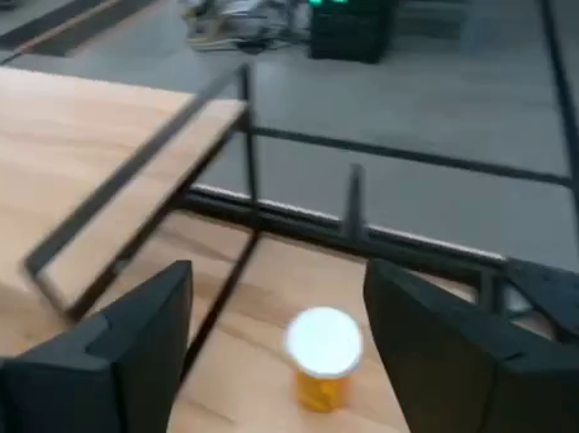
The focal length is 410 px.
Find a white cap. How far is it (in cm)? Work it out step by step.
Position in the image: (322, 339)
Endpoints: (285, 343), (361, 343)
Apparent size = 361 - 285 = 76 px
Real size ≈ 4.6 cm
Depth = focal length · real size / apparent size = 410 · 4.6 / 76 = 24.8 cm
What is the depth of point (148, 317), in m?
0.071
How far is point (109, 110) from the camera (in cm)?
31.4
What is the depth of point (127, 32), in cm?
317.9
